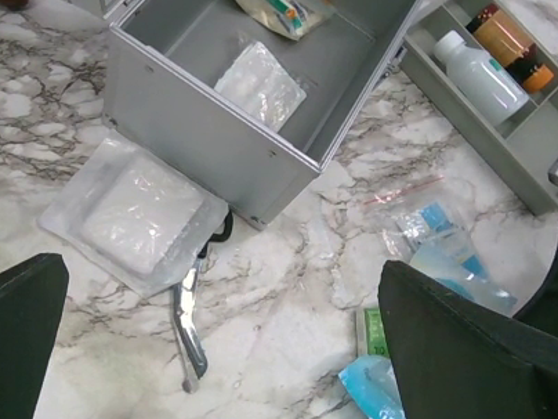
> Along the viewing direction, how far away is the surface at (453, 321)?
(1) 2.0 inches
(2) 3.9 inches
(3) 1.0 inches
2
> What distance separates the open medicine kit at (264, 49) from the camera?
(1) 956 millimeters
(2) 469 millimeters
2
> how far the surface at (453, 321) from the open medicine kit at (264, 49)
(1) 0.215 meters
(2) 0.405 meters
2
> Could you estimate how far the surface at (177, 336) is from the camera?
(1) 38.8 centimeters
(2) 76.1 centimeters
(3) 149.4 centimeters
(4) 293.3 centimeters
1
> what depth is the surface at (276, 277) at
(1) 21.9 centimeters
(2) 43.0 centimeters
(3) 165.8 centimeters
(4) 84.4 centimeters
2
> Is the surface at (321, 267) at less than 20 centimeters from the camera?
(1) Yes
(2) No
2
